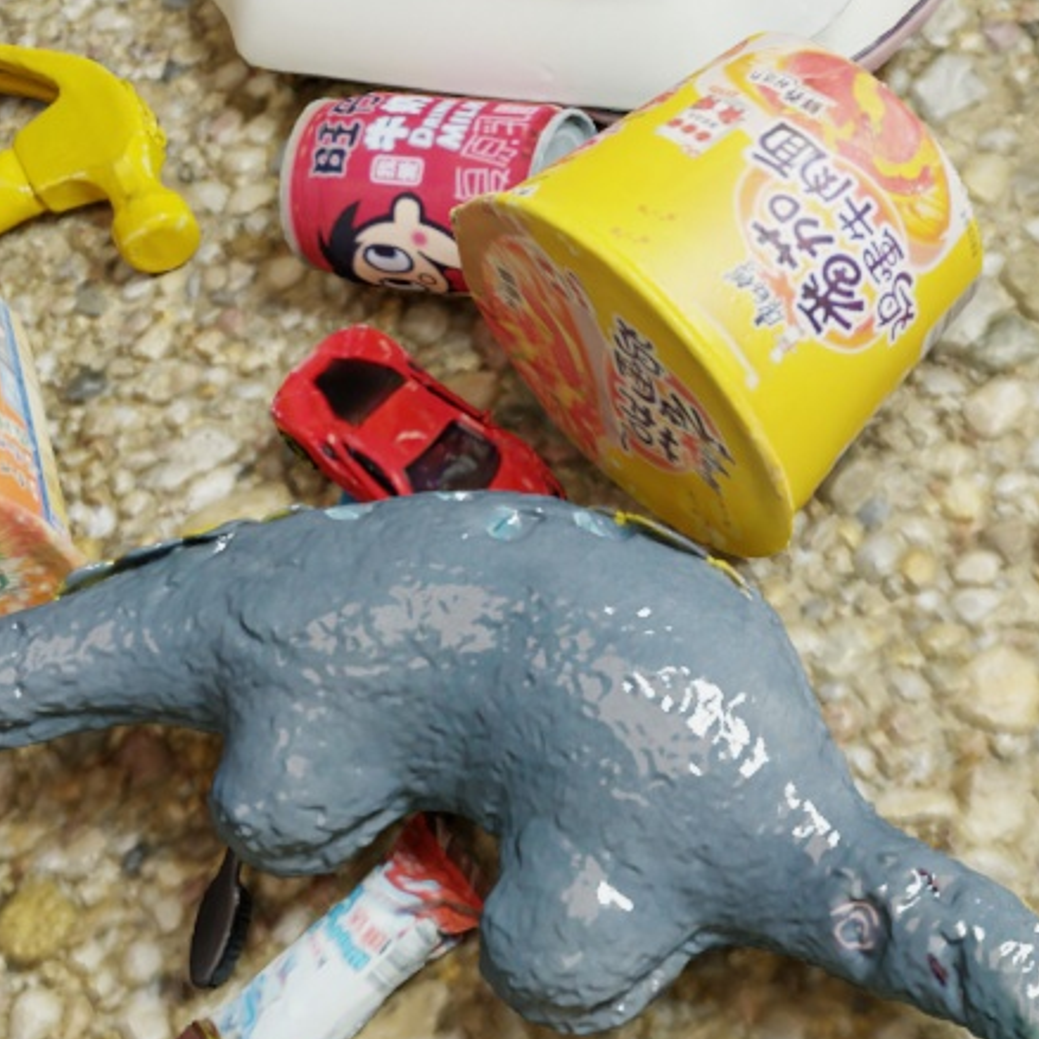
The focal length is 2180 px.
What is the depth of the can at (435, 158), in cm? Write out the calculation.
Endpoints: (298, 114), (593, 138)
Real size ≈ 10.0 cm
Size in the image = √((593 − 298)² + (138 − 114)²) = 296 px
Depth = focal length × real size / size in the image = 2180 × 10.0 / 296 = 73.6 cm
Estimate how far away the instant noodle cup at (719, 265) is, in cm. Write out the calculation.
Endpoints: (551, 419), (941, 147)
Real size ≈ 14.5 cm
Size in the image = √((941 − 551)² + (419 − 147)²) = 475 px
Depth = focal length × real size / size in the image = 2180 × 14.5 / 475 = 66.5 cm
